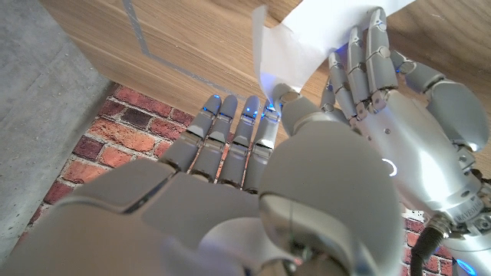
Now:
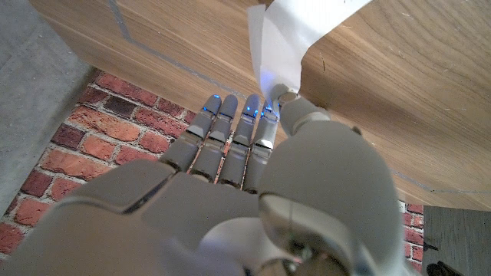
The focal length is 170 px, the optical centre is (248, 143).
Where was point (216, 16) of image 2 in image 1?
[234, 27]
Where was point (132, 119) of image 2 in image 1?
[147, 129]
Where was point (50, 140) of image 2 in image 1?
[71, 152]
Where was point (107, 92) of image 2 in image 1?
[124, 104]
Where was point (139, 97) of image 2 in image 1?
[154, 109]
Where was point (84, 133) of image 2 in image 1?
[103, 144]
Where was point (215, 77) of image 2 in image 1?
[230, 87]
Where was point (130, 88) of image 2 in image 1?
[146, 100]
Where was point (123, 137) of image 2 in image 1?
[139, 148]
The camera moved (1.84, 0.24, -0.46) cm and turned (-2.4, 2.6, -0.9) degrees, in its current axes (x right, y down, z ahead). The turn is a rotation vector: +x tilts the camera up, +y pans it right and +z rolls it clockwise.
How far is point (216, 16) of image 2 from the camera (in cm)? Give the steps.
In image 1: (234, 27)
Lens distortion: small, but non-square pixels can throw off triangulation
Depth by eye ≈ 26.7 cm
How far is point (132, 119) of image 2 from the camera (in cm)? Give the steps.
In image 1: (147, 129)
Lens distortion: small
Without the rotation = (147, 129) rotated by (2.4, -2.6, 0.9) degrees = (136, 120)
Parallax in x = 136 − 132 = 4 px, too small to triangulate
Depth by eye ≈ 57.7 cm
